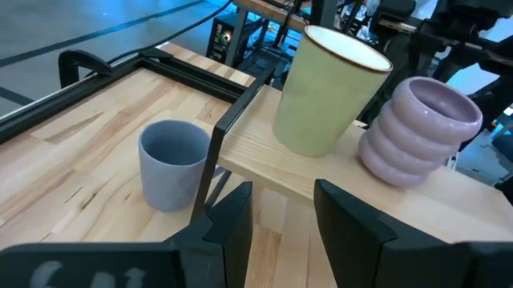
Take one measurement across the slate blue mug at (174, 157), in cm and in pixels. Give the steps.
Actual size: about 12.1 cm
Edge pixels: (174, 120), (174, 210)
Apparent size = 210 - 120 = 90 px
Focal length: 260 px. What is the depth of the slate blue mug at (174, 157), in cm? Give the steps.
Depth = focal length * actual size / apparent size = 260 * 12.1 / 90 = 35.0 cm
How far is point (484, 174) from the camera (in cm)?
243.4
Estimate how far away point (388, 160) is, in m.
0.28
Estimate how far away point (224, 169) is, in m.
0.44
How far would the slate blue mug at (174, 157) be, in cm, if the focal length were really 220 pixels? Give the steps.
Depth = focal length * actual size / apparent size = 220 * 12.1 / 90 = 29.6 cm
